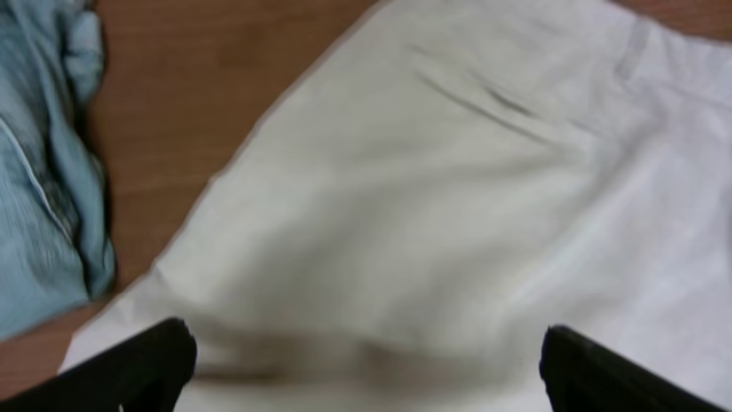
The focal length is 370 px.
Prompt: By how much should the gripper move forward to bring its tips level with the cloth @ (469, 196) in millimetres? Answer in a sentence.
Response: The fingertips would draw level with the cloth @ (469, 196) after a forward move of 162 mm.

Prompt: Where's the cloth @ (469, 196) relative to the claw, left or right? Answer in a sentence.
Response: Measured against the claw, the cloth @ (469, 196) lies right.

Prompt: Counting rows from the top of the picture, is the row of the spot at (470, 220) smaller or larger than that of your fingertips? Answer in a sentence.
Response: The row number is smaller for the spot at (470, 220).

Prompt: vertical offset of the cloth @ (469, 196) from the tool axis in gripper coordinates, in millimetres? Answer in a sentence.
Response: For the arm to point straight at the cloth @ (469, 196), its up/down shift in the end effector's frame is 34 mm down.

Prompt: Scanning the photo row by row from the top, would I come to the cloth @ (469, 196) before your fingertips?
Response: Yes.

